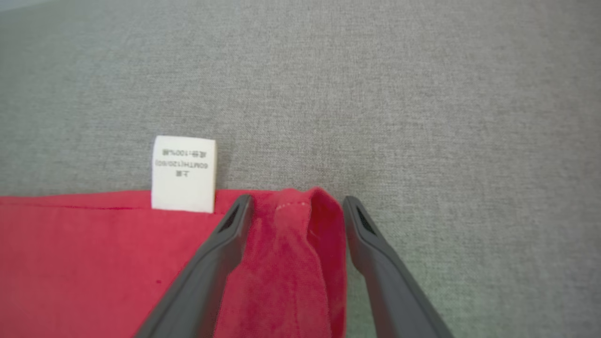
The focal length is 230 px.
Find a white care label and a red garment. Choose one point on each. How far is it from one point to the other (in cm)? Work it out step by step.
White care label: pixel (184, 155), depth: about 9.9 cm
Red garment: pixel (96, 251), depth: about 10.2 cm
Difference in the image plane: about 6.1 cm
Depth difference = 10.2 - 9.9 = 0.3 cm
Total distance = sqrt(difference in the image plane^2 + depth difference^2) = sqrt(6.1^2 + 0.3^2) = 6.1 cm
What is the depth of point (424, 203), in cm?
10.0
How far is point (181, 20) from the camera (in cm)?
15.9
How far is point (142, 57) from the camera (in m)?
0.147
